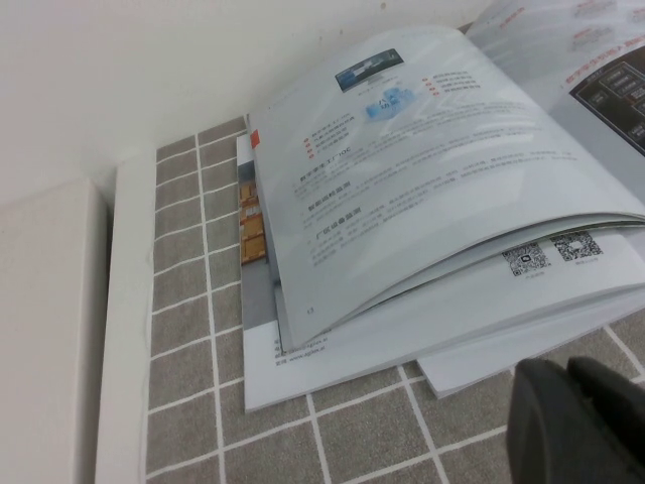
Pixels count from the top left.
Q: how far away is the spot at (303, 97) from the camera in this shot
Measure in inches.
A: around 19.3 inches
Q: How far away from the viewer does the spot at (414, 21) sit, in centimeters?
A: around 53.2 centimeters
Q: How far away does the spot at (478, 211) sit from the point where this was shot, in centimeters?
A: around 31.7 centimeters
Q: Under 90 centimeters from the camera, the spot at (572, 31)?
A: yep
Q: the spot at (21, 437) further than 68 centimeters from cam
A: nope
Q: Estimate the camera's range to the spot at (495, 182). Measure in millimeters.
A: around 328 millimeters
